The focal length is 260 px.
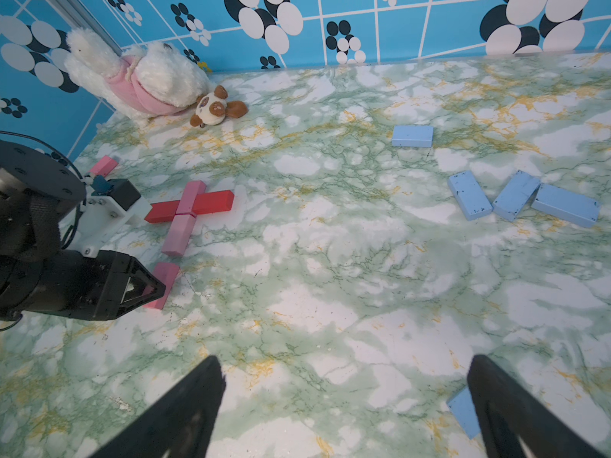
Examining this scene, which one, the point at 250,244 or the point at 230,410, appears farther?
the point at 250,244

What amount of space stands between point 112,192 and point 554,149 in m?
0.564

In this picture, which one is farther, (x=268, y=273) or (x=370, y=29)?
(x=370, y=29)

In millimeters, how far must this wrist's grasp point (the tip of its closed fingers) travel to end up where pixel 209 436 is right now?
54

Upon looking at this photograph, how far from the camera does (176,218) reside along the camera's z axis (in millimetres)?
441

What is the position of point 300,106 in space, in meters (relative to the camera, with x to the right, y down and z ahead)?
(-0.007, -0.223, 0.500)

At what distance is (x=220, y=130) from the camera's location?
0.537 meters

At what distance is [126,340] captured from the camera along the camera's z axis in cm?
37.7

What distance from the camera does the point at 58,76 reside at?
0.691 metres

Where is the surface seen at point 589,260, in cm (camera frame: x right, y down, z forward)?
(31.0, 3.2, 24.2)

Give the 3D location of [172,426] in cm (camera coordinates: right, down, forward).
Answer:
(-3.9, 5.5, 8.4)

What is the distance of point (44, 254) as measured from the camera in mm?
236

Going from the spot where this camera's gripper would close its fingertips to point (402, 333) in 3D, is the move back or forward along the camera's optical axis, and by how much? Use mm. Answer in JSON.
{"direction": "forward", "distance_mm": 176}

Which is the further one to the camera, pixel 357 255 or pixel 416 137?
pixel 416 137

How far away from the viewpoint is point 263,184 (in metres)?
0.435

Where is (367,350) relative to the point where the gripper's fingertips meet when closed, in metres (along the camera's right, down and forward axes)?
(0.055, 0.075, 0.180)

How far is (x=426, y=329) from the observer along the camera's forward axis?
10.41 inches

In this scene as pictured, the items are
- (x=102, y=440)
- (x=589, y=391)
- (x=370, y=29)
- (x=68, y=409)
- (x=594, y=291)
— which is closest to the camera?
(x=589, y=391)

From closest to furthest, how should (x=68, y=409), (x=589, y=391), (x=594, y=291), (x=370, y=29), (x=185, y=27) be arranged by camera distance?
1. (x=589, y=391)
2. (x=594, y=291)
3. (x=68, y=409)
4. (x=370, y=29)
5. (x=185, y=27)

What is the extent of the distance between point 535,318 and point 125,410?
18.33 inches

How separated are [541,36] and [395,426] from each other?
2.007 ft

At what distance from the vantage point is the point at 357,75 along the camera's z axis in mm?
493

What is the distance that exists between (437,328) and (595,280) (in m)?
0.172

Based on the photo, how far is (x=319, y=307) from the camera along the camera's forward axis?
31.2 cm

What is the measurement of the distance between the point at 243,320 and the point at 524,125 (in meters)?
0.468

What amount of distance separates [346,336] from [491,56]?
519 mm

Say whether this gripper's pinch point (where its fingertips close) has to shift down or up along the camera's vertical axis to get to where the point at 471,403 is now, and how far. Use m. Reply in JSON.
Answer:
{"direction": "down", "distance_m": 0.102}
